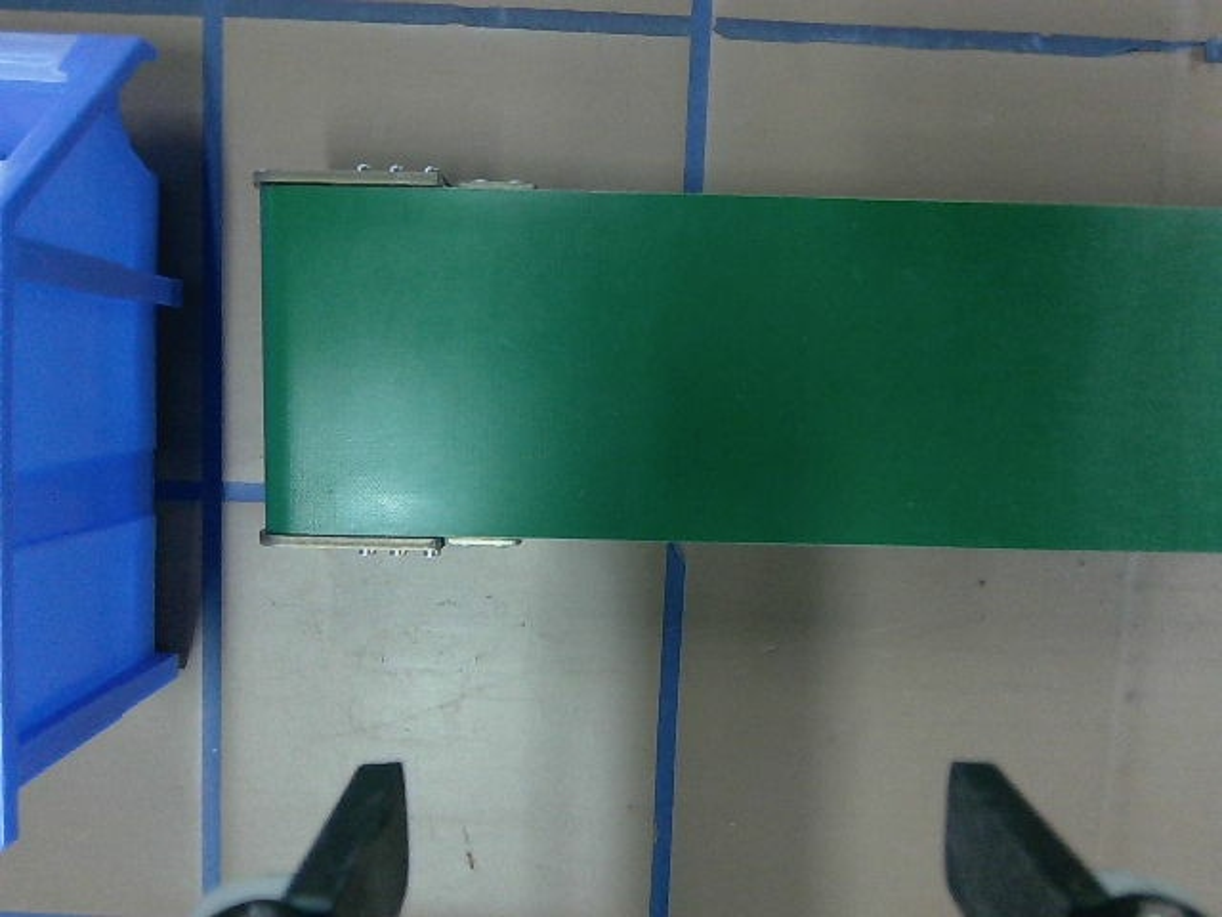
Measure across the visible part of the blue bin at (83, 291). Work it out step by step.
Real span ≈ 30.4 cm
Edges: (88, 37), (88, 738)
Span in the image = 738 − 37 = 701 px
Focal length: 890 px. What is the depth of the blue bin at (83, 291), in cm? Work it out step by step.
Distance from the camera = focal length × real span / span in the image = 890 × 30.4 / 701 = 38.6 cm
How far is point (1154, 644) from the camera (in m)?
0.468
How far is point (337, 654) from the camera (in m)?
0.465
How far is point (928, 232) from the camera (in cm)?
38.1
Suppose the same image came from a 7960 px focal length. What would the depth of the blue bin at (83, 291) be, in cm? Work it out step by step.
Distance from the camera = focal length × real span / span in the image = 7960 × 30.4 / 701 = 345.2 cm
